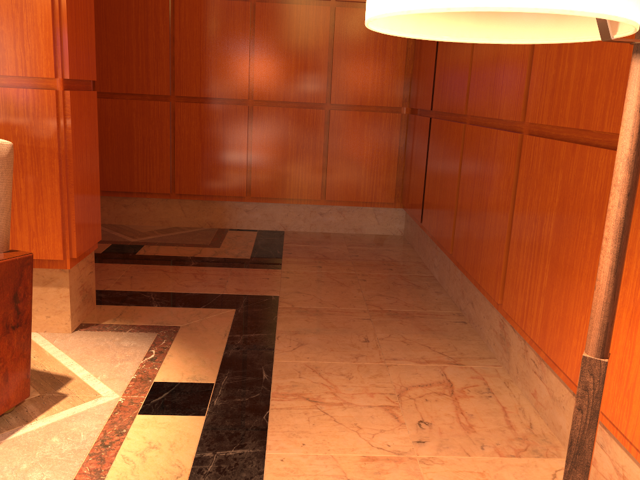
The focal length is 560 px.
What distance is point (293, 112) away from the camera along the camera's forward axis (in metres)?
4.57

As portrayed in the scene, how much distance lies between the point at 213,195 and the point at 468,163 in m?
2.41

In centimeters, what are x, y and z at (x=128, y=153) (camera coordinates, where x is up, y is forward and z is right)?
(71, 460, -157)

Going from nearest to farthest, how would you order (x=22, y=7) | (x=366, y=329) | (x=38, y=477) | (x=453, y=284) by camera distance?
1. (x=38, y=477)
2. (x=22, y=7)
3. (x=366, y=329)
4. (x=453, y=284)

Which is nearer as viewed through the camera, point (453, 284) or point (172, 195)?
point (453, 284)

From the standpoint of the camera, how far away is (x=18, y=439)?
189 cm

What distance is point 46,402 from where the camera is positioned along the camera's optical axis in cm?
211

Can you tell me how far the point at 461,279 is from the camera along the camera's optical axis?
3229mm

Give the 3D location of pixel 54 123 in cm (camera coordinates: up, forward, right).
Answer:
(50, 240, -114)

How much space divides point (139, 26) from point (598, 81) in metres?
3.67

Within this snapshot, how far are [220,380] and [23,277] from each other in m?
0.85

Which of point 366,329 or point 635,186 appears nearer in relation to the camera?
point 635,186

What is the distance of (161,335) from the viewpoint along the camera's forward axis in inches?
107

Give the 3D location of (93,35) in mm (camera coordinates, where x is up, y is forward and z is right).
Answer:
(975, 2650, -1078)

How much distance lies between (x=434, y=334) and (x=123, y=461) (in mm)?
1628

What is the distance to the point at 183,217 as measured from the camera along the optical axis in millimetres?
4796

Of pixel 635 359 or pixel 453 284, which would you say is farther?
pixel 453 284

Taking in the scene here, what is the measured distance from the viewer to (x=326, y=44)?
444cm

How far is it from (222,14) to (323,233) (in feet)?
6.39

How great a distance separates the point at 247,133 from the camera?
459 centimetres

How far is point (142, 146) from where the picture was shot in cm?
458

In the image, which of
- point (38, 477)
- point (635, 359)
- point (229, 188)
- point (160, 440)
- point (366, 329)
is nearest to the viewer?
point (635, 359)

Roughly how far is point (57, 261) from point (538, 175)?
2.10 metres
